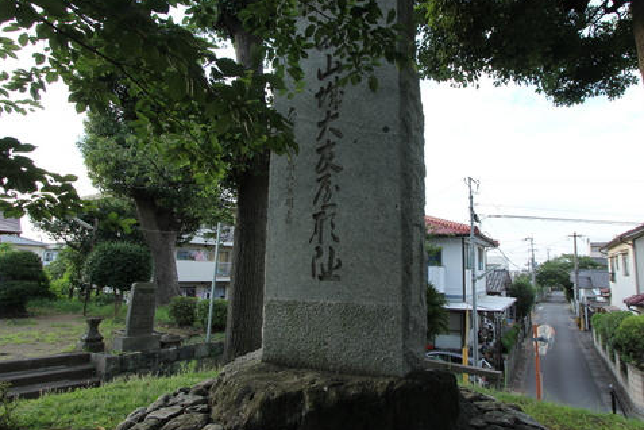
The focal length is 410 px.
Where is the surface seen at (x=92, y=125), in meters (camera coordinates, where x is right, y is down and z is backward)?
(-6.81, -2.71, -13.10)

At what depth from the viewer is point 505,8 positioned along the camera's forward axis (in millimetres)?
4808

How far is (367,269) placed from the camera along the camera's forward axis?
2.77 metres

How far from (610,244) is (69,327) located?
20928mm

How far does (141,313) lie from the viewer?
8.97 m

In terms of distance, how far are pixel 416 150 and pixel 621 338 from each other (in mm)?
11154

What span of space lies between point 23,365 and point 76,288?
10.9 metres

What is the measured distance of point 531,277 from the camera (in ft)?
145

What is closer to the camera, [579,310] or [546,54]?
[546,54]

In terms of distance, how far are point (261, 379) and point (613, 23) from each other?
621 cm

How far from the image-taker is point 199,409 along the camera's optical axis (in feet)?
9.53

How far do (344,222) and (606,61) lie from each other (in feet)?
16.4

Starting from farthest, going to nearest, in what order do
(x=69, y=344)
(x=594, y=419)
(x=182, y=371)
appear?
(x=69, y=344), (x=182, y=371), (x=594, y=419)

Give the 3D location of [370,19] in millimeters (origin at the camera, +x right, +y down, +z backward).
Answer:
(268, -1053, -2185)

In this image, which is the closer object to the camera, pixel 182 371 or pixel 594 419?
pixel 594 419

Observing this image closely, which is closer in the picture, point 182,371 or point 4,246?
point 182,371

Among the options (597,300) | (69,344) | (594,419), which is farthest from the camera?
(597,300)

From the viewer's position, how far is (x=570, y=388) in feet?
42.5

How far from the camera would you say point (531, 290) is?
27.9 meters

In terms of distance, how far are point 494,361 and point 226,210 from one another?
10.4 meters

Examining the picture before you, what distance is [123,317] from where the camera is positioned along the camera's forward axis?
1308 cm

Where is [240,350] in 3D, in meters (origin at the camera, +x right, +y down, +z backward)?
(-1.26, 2.16, -6.81)

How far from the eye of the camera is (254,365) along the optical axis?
3.05 metres
